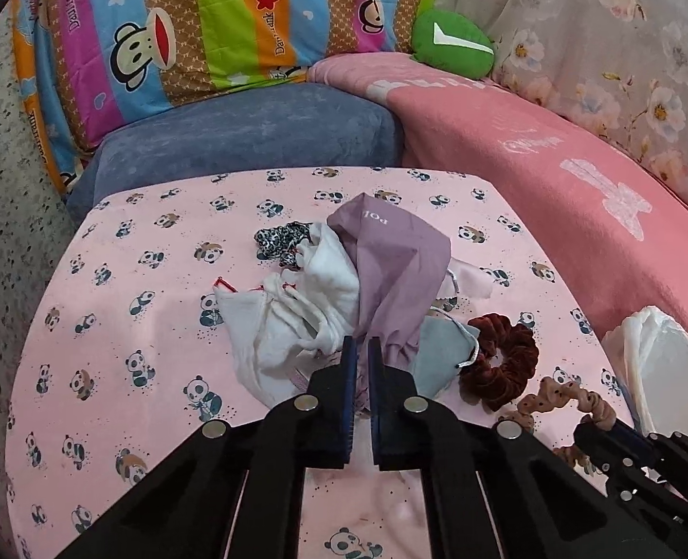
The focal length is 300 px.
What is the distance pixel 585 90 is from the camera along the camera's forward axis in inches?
23.92

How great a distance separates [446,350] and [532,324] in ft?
0.461

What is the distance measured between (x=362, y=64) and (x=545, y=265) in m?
0.812

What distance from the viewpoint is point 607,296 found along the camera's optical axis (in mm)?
346

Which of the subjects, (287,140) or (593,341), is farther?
(287,140)

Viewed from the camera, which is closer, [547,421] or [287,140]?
[547,421]

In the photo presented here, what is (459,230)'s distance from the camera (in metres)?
0.336

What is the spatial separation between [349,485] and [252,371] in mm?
104

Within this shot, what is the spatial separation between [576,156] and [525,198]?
0.251 m

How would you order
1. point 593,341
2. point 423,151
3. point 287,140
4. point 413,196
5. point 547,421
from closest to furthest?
point 547,421 < point 593,341 < point 413,196 < point 287,140 < point 423,151

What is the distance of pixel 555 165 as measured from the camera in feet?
1.345

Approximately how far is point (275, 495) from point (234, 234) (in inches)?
11.79

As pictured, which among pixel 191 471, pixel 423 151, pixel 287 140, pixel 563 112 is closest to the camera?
pixel 191 471

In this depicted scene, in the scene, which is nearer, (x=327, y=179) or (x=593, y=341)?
(x=593, y=341)

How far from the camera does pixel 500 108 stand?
61.4cm

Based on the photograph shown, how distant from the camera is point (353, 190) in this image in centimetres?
37.4

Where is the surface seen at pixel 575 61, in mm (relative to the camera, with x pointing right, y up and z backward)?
(770, 741, -569)

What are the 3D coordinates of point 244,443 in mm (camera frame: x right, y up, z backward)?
(-27, -44, -69)

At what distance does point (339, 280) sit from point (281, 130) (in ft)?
1.632

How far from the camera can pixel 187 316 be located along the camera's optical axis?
243 millimetres

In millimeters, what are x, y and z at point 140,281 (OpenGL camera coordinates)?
(-217, -4, -265)

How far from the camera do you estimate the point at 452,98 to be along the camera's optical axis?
0.600 meters

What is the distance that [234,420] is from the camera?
0.190 metres
